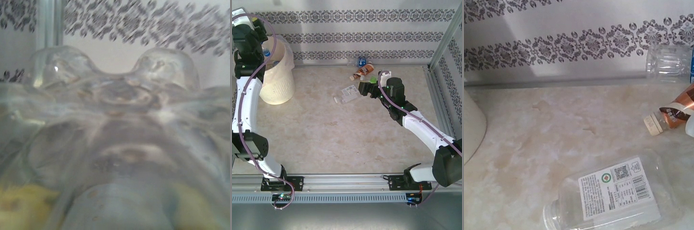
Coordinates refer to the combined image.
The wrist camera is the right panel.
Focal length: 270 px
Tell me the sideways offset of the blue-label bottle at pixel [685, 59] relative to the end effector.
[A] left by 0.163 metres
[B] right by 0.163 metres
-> B
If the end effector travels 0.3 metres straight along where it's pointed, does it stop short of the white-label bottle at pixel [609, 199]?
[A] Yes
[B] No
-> B
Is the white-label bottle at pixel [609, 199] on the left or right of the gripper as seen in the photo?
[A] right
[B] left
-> A
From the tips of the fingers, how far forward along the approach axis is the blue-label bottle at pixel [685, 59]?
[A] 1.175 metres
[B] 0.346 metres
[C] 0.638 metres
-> B
